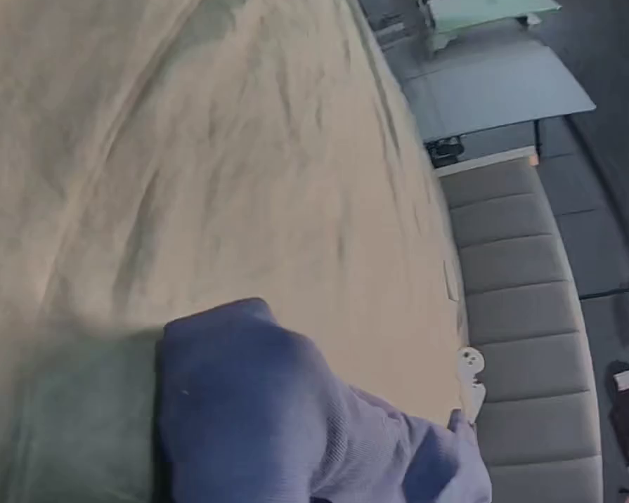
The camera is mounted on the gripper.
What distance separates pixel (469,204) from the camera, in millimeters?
It's about 1205 mm away.
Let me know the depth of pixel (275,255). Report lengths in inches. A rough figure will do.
Estimated at 9 in.
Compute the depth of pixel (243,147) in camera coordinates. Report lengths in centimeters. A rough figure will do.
Maybe 25 cm.
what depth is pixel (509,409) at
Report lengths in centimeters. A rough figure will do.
Looks like 86 cm.
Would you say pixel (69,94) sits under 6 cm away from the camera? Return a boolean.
False
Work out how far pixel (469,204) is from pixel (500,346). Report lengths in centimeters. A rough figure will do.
The distance is about 46 cm.
